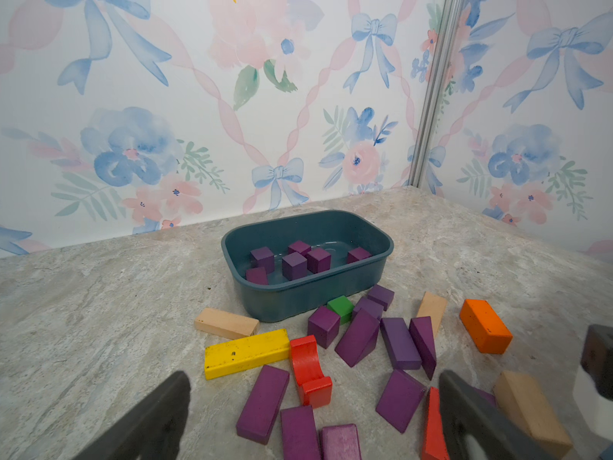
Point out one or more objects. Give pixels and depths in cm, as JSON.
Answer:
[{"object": "storage bin", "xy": [310, 296], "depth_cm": 32.8}]

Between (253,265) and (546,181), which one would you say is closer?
(253,265)

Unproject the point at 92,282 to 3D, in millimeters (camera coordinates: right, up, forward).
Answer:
(-318, -73, 394)

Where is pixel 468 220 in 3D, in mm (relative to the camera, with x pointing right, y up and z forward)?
(404, 22, 627)

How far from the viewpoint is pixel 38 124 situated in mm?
430

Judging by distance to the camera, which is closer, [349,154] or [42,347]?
[42,347]

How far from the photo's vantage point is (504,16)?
61.1 centimetres

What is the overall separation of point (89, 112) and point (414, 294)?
0.604 meters

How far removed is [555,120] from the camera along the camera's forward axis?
1.826ft

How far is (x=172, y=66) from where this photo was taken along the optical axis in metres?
0.482

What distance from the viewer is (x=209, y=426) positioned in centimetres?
23.1

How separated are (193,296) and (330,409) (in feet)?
0.775

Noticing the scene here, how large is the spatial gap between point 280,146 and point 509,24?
61.2 cm

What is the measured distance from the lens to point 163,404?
0.258 ft

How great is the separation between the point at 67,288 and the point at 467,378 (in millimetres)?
532

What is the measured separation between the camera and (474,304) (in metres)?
0.327

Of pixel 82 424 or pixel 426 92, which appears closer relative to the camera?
pixel 82 424

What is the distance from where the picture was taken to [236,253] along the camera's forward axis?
412 millimetres
